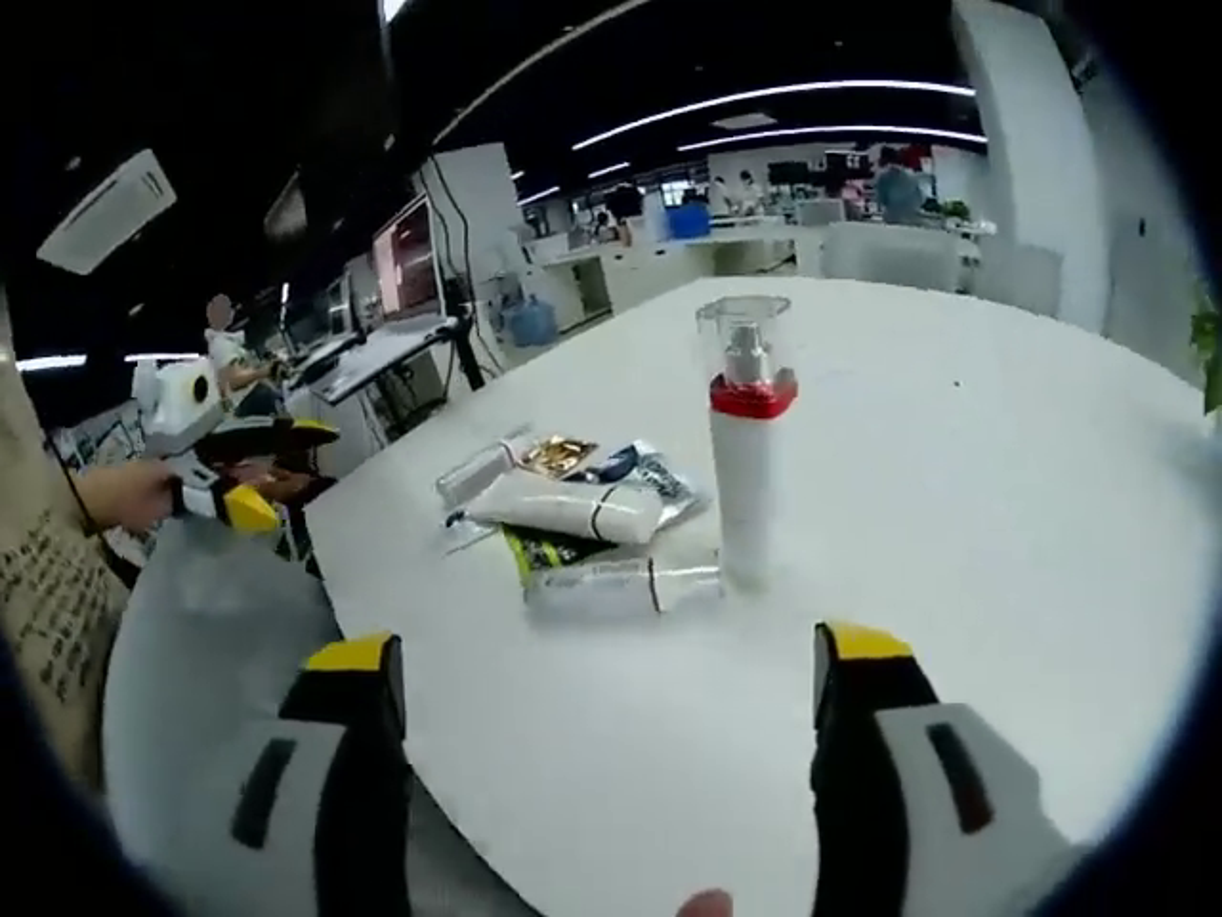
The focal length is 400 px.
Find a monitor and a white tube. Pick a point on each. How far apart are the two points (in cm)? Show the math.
Monitor: at (405, 249), depth ≈ 62.7 cm
White tube: at (621, 514), depth ≈ 27.5 cm
Difference in the image plane ≈ 59.4 cm
Depth difference = 62.7 - 27.5 = 35.2 cm
Distance = sqrt(difference in the image plane^2 + depth difference^2) = sqrt(59.4^2 + 35.2^2) = 69.0 cm
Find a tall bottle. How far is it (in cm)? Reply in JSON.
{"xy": [753, 383], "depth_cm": 17.0}
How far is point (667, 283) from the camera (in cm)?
261.7
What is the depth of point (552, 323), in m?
3.647
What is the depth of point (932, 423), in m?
0.302
